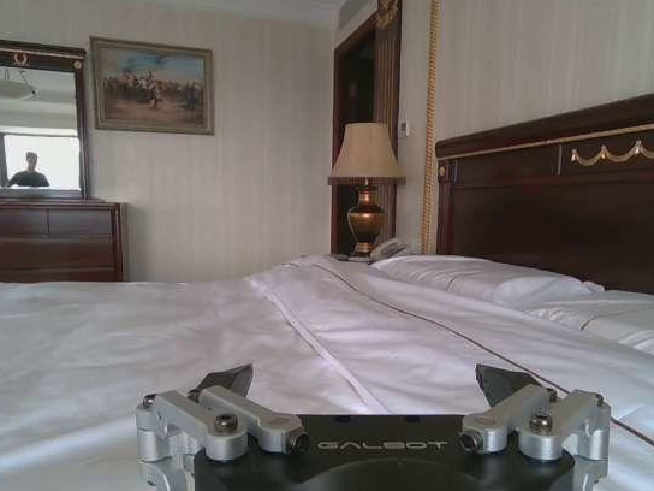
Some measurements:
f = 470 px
Question: depth of the surface at x=398, y=376
Answer in feet.
Answer: 2.1

Question: Looking at this photo, what's the depth of the surface at x=195, y=265 in feet?
Answer: 12.0

Question: Which one is less deep in the scene, the surface at x=382, y=354 or the surface at x=447, y=237?
Answer: surface at x=382, y=354

Question: How far back from the lens is the surface at x=184, y=295 in feet?
Answer: 4.6

Question: Would you say the surface at x=254, y=255 sits under 10 ft away from the camera? (Y/N)
Answer: N

Question: Need depth of the surface at x=354, y=140 from the camera. Answer in feet.
Answer: 8.4

